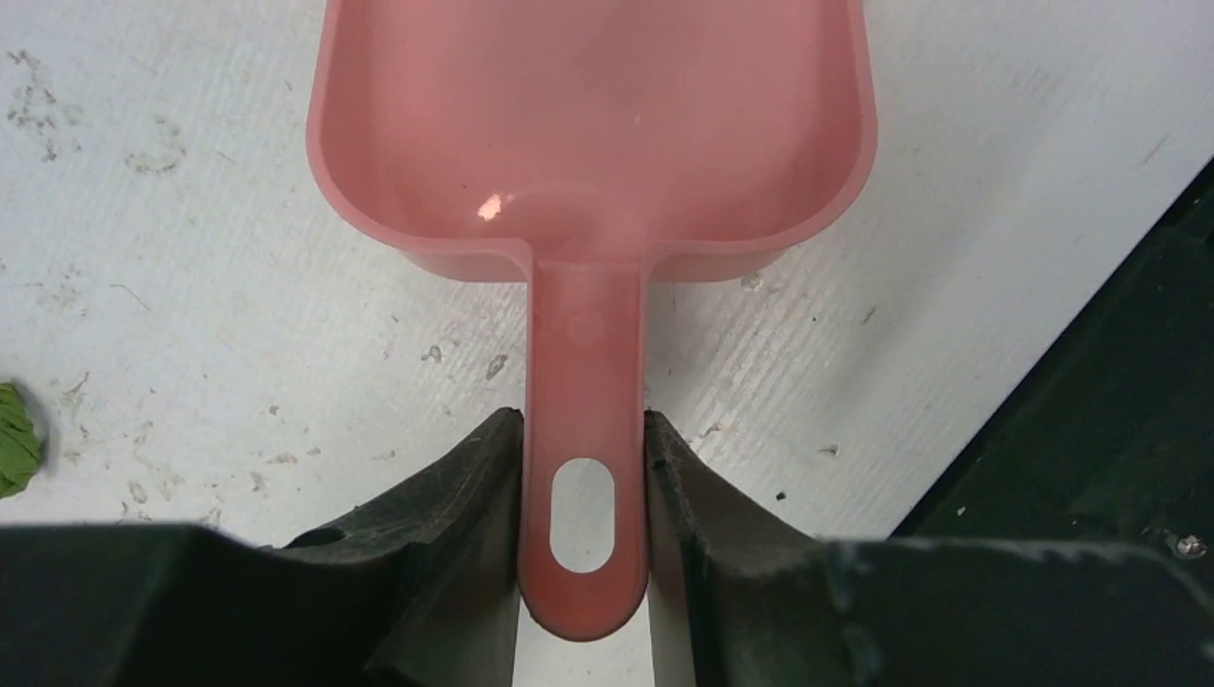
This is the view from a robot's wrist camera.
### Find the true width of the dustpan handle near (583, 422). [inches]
Maybe 0.9 in.

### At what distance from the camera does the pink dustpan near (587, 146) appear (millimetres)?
Roughly 168 mm from the viewpoint.

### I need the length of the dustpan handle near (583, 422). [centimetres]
It's about 7.6 cm long.

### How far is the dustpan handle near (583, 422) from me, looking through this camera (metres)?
Depth: 0.130 m.

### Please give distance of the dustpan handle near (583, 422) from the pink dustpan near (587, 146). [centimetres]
It's about 8.0 cm.

